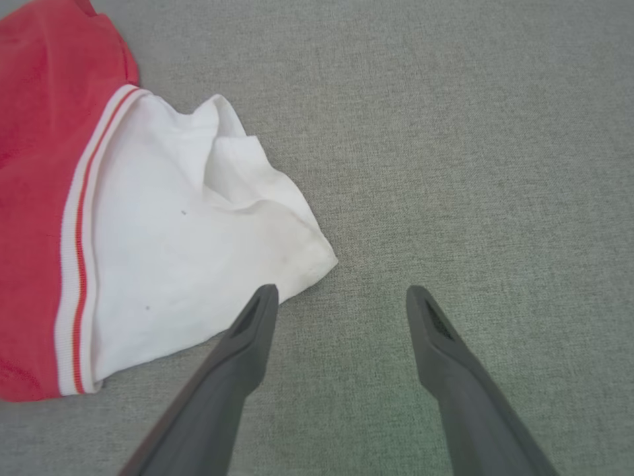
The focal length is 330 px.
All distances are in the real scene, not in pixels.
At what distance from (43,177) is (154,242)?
0.231 ft

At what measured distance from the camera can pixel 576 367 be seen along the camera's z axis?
128 millimetres

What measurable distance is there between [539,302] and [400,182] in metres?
0.084

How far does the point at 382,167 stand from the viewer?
0.167 meters

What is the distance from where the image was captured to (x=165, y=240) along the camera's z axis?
15.1cm

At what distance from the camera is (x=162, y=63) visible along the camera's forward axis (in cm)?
21.2

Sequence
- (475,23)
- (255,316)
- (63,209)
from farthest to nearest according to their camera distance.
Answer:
(475,23) > (63,209) > (255,316)

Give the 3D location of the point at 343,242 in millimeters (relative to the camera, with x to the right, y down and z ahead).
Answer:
(13, 2, 156)

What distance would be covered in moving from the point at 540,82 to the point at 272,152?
16.1cm

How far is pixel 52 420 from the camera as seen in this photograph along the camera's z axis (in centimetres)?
15.1

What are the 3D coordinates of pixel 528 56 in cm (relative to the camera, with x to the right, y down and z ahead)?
(13.0, -11.2, 18.8)

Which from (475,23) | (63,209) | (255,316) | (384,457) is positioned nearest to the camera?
(255,316)

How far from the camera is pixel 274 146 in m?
0.178

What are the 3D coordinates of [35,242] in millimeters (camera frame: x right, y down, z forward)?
(-131, 2, 155)

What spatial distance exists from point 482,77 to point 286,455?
0.221 metres

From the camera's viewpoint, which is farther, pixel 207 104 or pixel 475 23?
pixel 475 23

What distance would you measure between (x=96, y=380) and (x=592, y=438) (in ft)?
0.700

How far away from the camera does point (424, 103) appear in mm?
179

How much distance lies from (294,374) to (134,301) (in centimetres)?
7.8

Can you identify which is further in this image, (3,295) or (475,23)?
(475,23)

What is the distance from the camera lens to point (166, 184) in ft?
0.513

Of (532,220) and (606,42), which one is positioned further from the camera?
(606,42)

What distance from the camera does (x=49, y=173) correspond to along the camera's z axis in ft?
0.543
